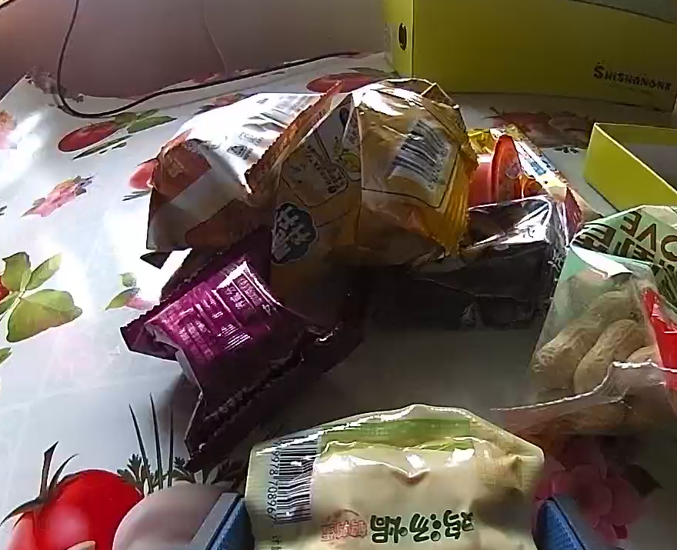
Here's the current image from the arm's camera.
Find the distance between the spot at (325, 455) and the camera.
Approx. 107 mm.
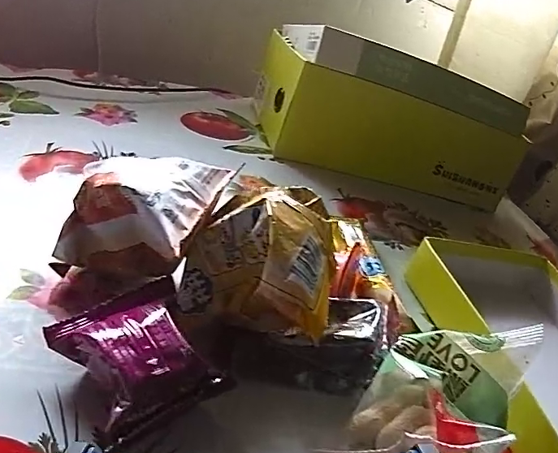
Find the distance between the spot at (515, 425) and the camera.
Approx. 232 mm.
